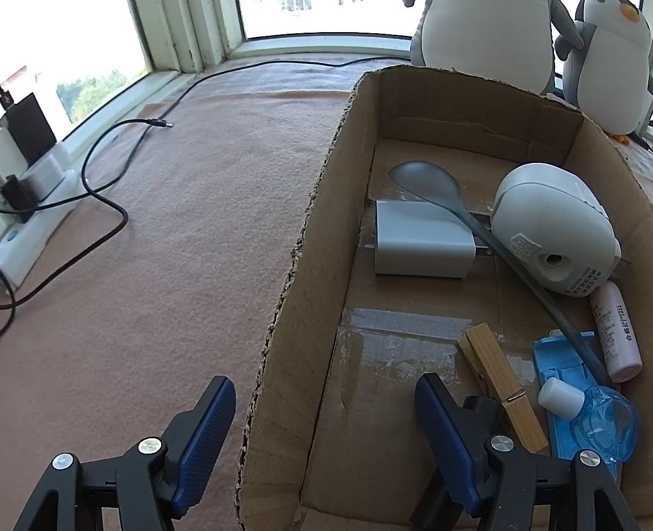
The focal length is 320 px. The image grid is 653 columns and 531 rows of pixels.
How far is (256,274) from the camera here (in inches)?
6.60

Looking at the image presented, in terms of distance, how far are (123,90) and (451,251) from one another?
1.589ft

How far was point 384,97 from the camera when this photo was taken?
20.9cm

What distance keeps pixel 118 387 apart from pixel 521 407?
0.184 meters

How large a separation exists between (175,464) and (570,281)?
16.9cm

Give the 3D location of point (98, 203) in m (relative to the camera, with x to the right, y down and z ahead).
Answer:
(-0.199, -0.060, 0.229)

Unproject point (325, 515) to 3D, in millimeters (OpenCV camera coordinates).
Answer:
(0, 90, 92)

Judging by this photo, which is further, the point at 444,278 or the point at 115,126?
the point at 115,126

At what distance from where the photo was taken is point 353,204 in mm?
157

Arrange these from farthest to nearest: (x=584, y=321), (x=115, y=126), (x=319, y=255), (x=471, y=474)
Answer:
(x=115, y=126) > (x=584, y=321) > (x=319, y=255) > (x=471, y=474)

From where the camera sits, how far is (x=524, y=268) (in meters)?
0.131

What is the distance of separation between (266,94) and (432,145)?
19.6 cm

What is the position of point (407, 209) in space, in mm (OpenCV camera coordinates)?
(39, -28, 152)

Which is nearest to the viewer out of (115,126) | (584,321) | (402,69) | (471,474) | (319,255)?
(471,474)

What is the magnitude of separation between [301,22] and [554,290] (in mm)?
517

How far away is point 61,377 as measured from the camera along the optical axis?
133 mm

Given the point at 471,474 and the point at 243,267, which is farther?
the point at 243,267

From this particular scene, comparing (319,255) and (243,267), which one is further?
(243,267)

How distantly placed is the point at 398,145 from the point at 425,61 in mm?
180

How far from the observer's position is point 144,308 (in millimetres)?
159

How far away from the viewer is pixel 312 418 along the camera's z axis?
109 millimetres

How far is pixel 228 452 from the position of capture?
112 millimetres

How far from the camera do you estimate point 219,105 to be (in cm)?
31.5
